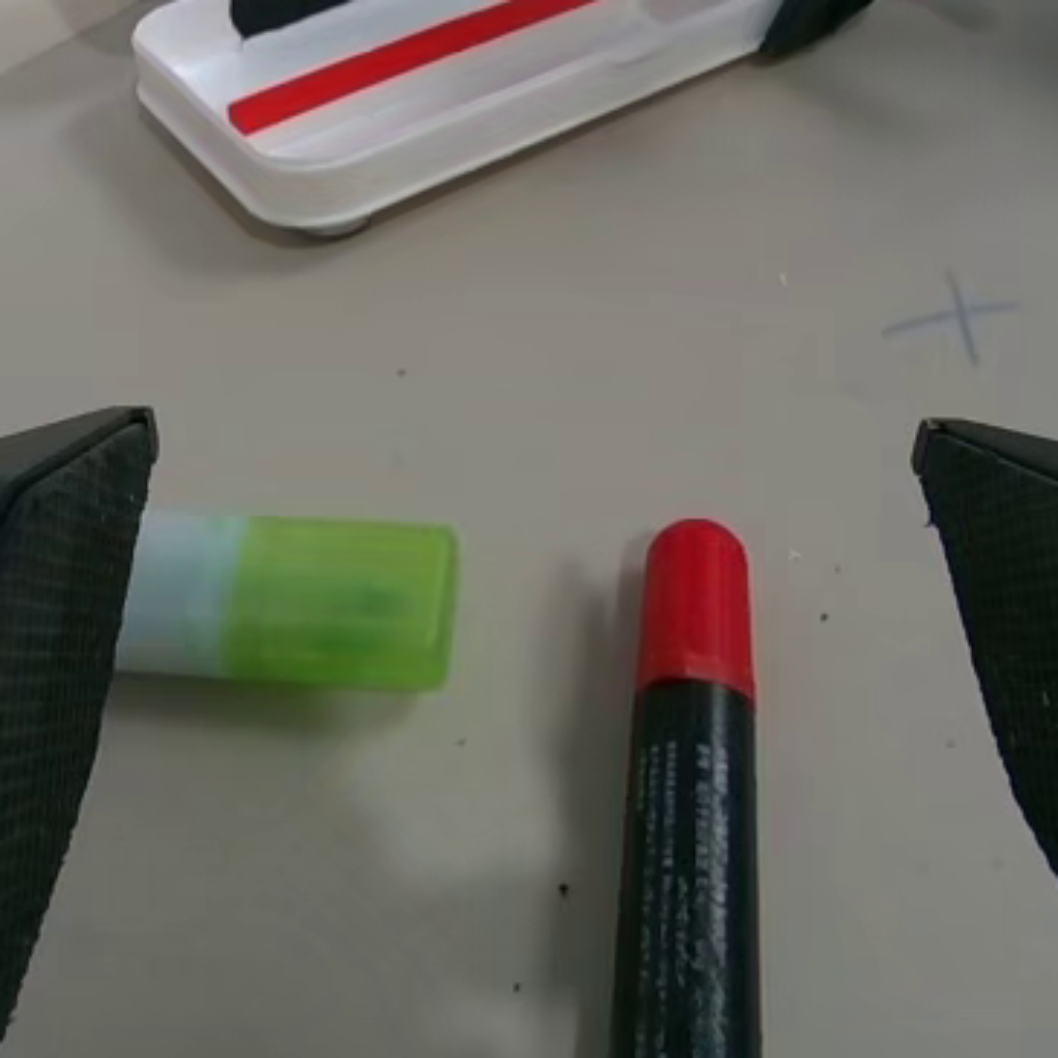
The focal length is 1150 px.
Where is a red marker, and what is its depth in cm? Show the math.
Location: (691, 798)
Opposite edges: (627, 795), (755, 795)
Apparent size = 755 - 627 = 128 px
Actual size ≈ 1.7 cm
Depth = focal length · actual size / apparent size = 1150 · 1.7 / 128 = 15.3 cm
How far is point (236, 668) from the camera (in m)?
0.169
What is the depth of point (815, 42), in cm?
29.7
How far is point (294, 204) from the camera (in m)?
0.249
